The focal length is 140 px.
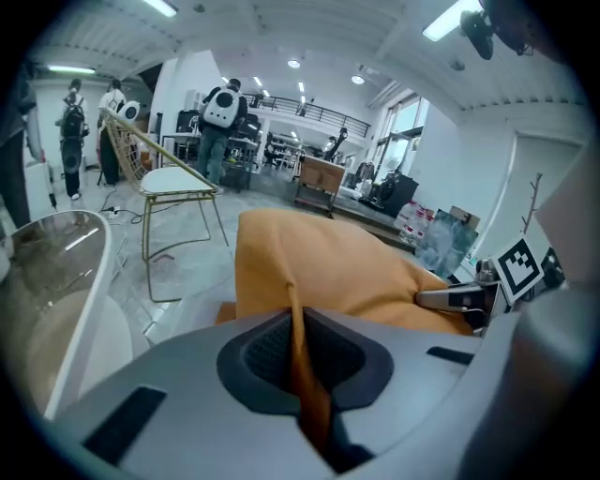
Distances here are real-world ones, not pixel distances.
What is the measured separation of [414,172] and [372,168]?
2.870 metres

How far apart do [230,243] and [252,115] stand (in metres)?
3.010

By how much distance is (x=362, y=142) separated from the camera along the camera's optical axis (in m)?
6.358

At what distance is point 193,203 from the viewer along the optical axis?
1.330m

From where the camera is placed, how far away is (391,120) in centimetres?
469.8

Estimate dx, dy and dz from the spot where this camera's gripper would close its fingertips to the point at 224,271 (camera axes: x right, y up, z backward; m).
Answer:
(-0.427, -0.150, -0.617)

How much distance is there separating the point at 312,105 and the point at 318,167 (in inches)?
272.87

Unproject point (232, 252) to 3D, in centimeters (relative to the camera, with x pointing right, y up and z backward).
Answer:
(-44.7, -11.6, -88.7)

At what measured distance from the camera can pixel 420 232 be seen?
1.924 meters

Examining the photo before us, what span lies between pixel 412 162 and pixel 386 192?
5.238ft

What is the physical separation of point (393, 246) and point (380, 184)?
1960mm

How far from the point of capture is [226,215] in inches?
52.57

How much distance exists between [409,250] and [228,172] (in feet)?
10.671

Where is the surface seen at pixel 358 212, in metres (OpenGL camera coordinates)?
(0.985, 0.383, -2.229)

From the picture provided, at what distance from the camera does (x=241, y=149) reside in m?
1.881

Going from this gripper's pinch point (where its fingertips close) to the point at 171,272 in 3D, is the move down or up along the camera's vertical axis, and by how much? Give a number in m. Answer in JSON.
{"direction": "down", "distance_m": 0.142}

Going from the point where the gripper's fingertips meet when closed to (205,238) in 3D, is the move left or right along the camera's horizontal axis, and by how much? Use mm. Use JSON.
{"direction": "left", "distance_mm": 683}

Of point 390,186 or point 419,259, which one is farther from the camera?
point 390,186

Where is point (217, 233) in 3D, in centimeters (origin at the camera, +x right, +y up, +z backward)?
(-63.7, 1.1, -102.0)

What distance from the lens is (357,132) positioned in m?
6.178

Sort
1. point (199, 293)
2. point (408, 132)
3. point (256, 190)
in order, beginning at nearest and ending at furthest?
point (199, 293), point (256, 190), point (408, 132)

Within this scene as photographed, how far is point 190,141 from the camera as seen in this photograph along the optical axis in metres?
1.708

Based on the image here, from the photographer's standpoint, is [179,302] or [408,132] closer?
[179,302]

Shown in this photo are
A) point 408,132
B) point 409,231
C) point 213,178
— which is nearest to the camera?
point 213,178

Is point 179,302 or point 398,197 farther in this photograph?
point 398,197

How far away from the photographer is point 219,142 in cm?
146.9

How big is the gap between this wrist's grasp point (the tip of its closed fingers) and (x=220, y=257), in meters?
0.869
